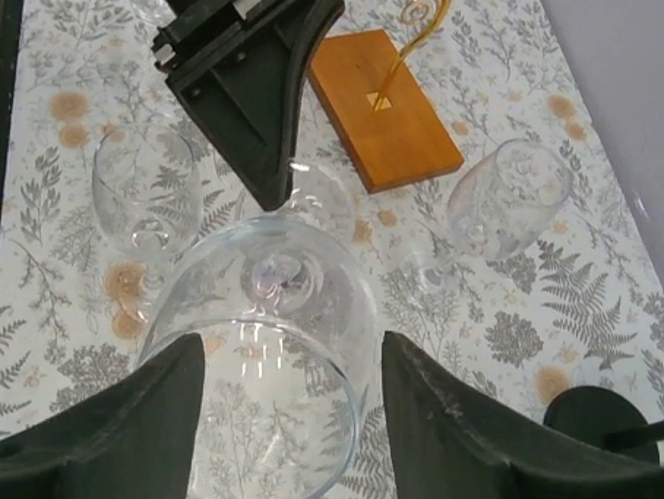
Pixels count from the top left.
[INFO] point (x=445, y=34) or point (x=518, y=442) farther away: Point (x=445, y=34).
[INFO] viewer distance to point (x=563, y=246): 668 mm.
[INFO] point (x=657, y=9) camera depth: 701 mm.
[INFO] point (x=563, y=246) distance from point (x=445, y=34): 331 mm.
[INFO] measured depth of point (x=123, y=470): 76 mm.
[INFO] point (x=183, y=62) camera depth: 289 mm.
